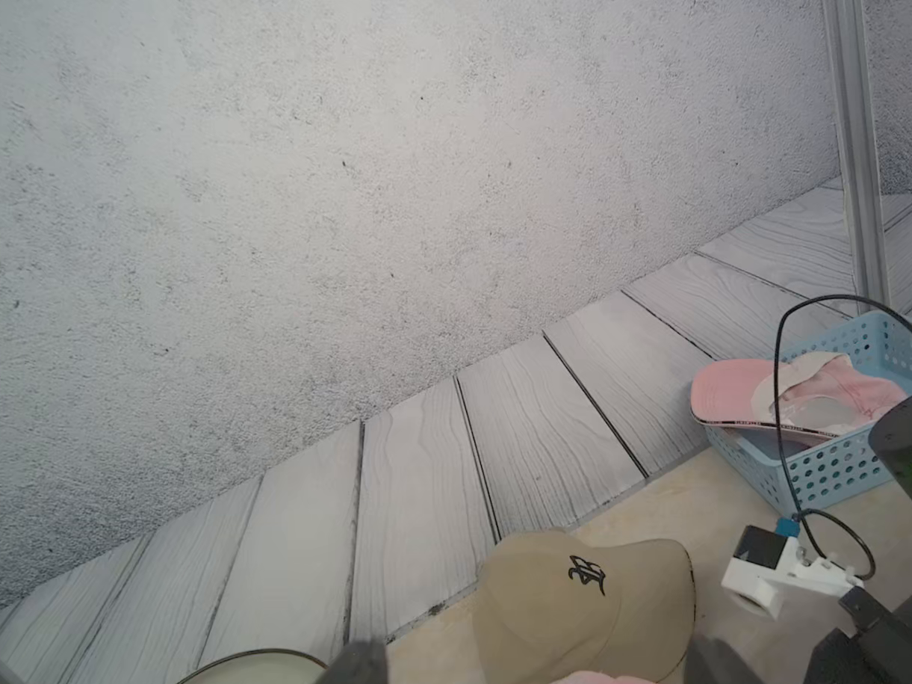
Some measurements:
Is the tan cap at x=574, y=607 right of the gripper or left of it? right
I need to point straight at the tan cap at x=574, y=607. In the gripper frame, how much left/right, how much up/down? right 2.0 inches / down 12.3 inches
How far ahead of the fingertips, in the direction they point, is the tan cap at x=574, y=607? 10.4 inches
